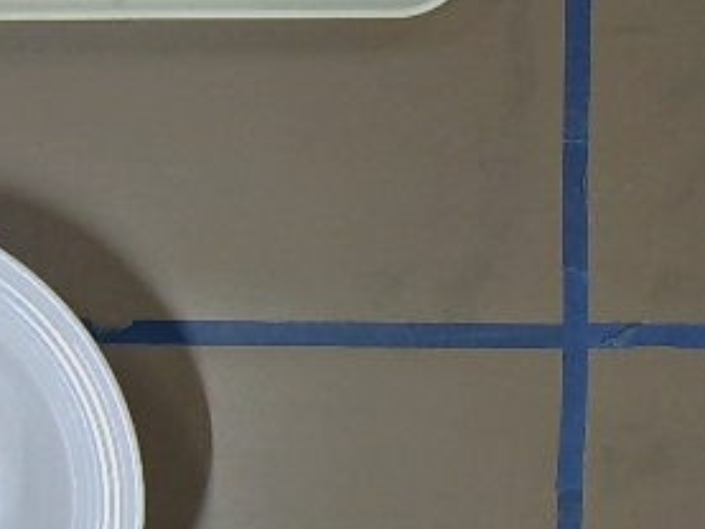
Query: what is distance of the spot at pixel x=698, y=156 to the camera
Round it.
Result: About 0.45 m.
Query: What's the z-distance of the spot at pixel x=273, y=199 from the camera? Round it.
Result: About 0.47 m.
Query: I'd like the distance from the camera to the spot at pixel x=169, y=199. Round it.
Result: About 0.47 m.
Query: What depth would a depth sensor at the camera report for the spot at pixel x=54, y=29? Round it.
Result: About 0.47 m.
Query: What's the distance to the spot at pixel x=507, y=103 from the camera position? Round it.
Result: About 0.45 m.
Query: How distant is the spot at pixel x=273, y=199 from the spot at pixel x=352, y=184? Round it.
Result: About 0.03 m.
